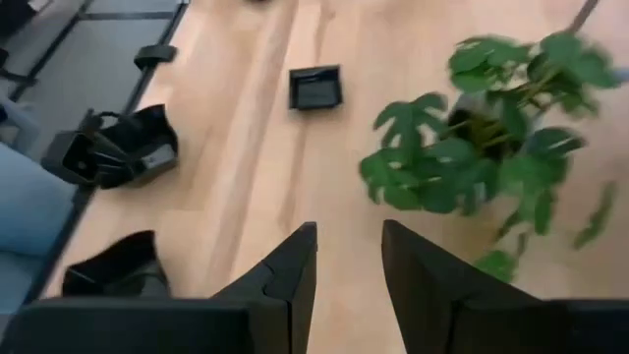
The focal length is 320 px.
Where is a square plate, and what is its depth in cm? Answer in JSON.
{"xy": [316, 88], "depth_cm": 37.8}
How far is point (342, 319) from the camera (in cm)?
26.4
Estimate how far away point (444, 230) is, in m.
0.287
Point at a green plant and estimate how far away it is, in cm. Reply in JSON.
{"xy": [491, 138], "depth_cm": 23.7}
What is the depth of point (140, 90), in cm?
42.6
